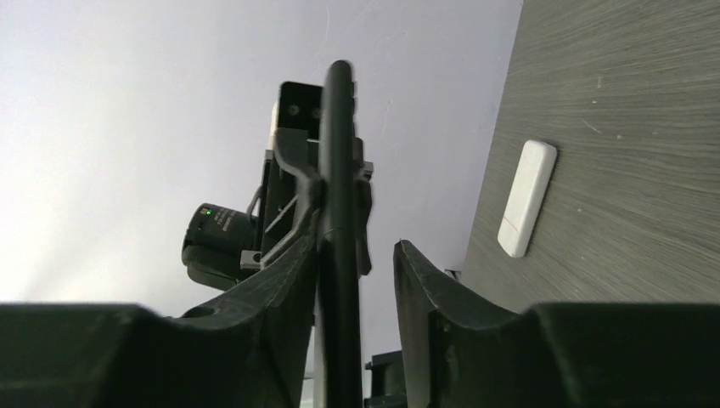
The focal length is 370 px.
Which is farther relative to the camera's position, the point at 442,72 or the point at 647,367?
the point at 442,72

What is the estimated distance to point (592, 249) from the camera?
317 mm

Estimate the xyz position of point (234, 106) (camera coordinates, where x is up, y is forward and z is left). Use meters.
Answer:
(0.177, 0.657, 0.229)

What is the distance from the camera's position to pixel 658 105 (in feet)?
0.87

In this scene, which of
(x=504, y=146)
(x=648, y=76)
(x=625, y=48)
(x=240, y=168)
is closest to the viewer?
(x=648, y=76)

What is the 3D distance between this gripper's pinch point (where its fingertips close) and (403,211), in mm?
564

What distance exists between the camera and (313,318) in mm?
136

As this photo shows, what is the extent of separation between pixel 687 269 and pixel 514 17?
53.5cm

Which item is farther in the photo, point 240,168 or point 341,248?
point 240,168

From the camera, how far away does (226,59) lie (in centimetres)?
63.7

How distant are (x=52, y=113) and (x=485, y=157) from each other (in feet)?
2.60

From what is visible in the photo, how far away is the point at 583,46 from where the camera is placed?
0.37 meters

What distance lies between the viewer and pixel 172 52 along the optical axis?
633mm

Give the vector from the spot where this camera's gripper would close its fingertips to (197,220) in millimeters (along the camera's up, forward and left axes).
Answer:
(4, 149, 131)

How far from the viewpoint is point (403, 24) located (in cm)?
62.3

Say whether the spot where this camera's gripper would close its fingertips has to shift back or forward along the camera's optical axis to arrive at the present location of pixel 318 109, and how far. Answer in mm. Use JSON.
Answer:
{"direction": "forward", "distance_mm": 136}

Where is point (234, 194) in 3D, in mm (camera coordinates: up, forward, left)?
(21, 696, 242)

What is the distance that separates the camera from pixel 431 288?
9.1 centimetres

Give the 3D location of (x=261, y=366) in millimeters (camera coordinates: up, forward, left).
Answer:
(-30, 67, 19)

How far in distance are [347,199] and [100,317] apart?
11.1 cm

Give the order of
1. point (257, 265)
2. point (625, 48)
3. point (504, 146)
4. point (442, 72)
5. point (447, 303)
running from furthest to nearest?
point (442, 72), point (504, 146), point (625, 48), point (257, 265), point (447, 303)

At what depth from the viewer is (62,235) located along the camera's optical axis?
71.5 cm

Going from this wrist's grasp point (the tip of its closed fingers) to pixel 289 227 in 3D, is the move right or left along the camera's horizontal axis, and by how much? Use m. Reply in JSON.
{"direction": "left", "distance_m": 0.037}

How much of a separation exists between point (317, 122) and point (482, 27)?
477 mm

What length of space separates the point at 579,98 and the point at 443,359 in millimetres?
388

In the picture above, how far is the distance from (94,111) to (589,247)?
31.05 inches

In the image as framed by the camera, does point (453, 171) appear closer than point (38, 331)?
No
